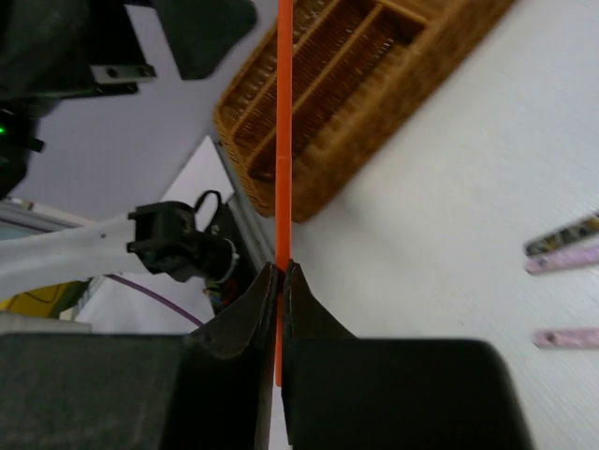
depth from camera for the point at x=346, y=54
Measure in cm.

42.9 centimetres.

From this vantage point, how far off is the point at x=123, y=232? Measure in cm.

43.4 centimetres.

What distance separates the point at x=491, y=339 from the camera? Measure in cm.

28.9 centimetres.

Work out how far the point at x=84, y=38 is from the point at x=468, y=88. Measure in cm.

33.6 centimetres.

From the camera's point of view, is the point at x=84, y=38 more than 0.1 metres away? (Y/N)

Y.

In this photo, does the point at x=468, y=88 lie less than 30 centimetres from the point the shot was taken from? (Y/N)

N.

